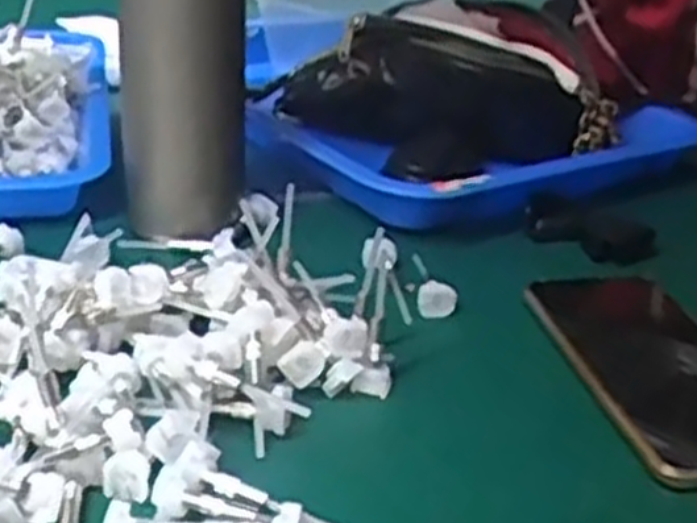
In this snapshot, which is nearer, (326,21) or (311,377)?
(311,377)

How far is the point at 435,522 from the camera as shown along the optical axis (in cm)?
39.3

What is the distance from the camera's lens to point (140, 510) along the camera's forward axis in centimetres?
37.7

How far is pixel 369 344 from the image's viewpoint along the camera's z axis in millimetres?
458

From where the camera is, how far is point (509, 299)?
53.9 centimetres

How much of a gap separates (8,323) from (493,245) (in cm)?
26.9

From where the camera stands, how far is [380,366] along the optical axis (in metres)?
0.463

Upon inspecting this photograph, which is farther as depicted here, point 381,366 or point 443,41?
point 443,41

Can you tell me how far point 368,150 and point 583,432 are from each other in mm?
299

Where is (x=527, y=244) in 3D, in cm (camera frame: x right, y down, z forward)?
(10.3, -1.0, 59.6)

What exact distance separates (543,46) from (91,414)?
1.330 ft

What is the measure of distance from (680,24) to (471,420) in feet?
1.044

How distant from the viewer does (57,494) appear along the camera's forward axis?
373 mm

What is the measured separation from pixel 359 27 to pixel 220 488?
360mm

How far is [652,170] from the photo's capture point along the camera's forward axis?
65.3 cm

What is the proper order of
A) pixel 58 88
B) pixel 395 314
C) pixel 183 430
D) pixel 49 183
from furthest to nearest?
pixel 58 88
pixel 49 183
pixel 395 314
pixel 183 430

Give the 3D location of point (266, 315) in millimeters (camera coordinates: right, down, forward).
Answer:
(-36, 24, 461)

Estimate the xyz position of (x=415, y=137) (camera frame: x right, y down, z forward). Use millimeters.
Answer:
(44, -81, 680)

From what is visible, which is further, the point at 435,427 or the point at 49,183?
the point at 49,183

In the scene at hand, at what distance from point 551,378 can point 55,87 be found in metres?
0.397

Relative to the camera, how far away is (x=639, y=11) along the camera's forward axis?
2.263 feet

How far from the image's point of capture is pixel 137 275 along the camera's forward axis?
471 millimetres

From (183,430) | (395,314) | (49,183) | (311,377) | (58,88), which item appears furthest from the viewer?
(58,88)
